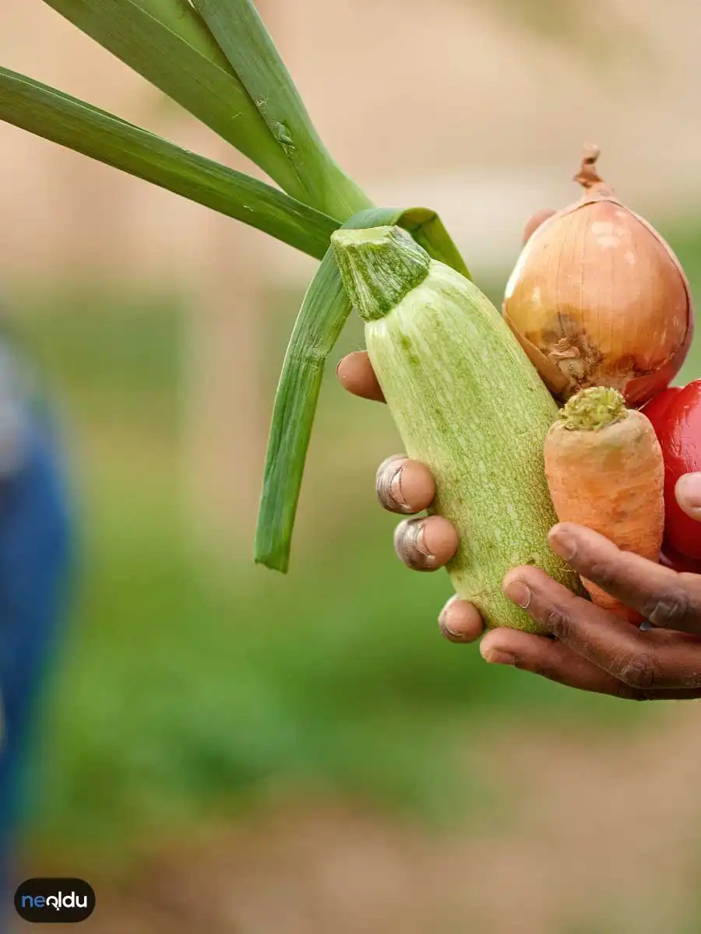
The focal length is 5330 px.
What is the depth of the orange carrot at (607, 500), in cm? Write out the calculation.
Edges: (609, 387), (609, 611)
Real span ≈ 8.7 cm
Apparent span = 611 − 387 = 224 px
Depth = focal length × real span / apparent span = 5330 × 8.7 / 224 = 207.0 cm
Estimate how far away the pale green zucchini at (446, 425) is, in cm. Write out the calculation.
Edges: (387, 225), (540, 634)
Real span ≈ 17.3 cm
Apparent span = √((540 − 387)² + (634 − 225)²) = 437 px
Depth = focal length × real span / apparent span = 5330 × 17.3 / 437 = 211.0 cm
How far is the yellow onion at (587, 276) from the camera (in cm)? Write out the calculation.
Edges: (541, 222), (663, 389)
Real span ≈ 8.2 cm
Apparent span = √((663 − 541)² + (389 − 222)²) = 207 px
Depth = focal length × real span / apparent span = 5330 × 8.2 / 207 = 211.1 cm
